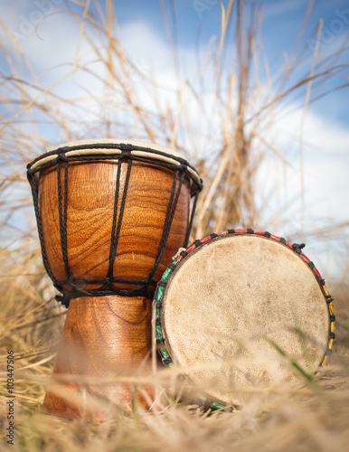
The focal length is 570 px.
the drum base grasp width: 12 cm
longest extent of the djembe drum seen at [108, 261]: 25 cm
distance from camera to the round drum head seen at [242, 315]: 48 cm
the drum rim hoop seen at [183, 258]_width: 15 cm
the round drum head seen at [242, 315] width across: 15 cm
